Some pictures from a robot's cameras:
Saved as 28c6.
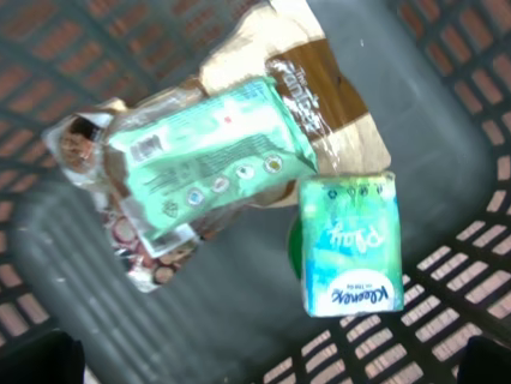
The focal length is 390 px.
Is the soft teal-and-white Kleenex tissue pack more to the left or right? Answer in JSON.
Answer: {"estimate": "right"}
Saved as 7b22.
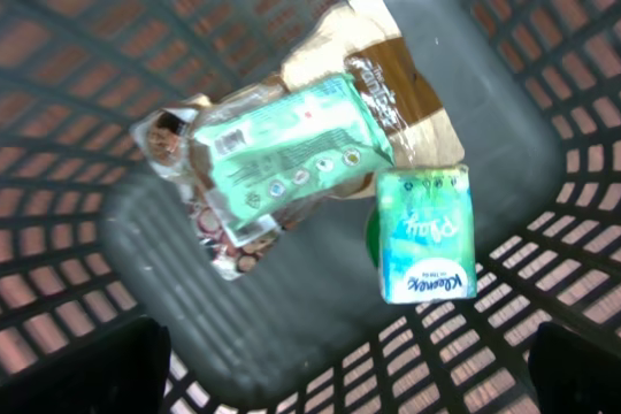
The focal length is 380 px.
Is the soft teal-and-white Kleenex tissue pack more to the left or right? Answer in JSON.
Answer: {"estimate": "right"}
